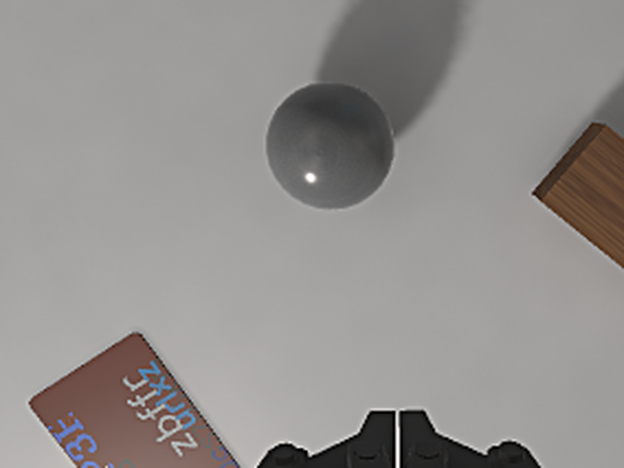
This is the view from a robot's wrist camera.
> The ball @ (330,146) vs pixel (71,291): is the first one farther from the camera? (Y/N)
N.
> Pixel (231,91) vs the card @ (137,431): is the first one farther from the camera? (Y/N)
N.
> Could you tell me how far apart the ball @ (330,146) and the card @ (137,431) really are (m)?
Around 0.14m, point to point.
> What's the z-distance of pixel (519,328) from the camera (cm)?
Around 21cm.
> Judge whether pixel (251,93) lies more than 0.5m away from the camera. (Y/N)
N.
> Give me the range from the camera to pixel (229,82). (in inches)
About 8in.
